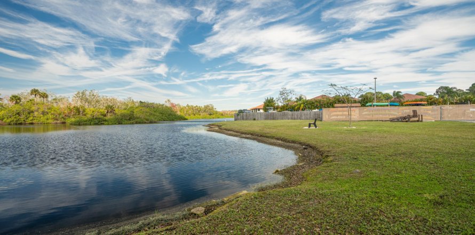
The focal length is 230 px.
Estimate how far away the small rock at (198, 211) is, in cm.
564.5
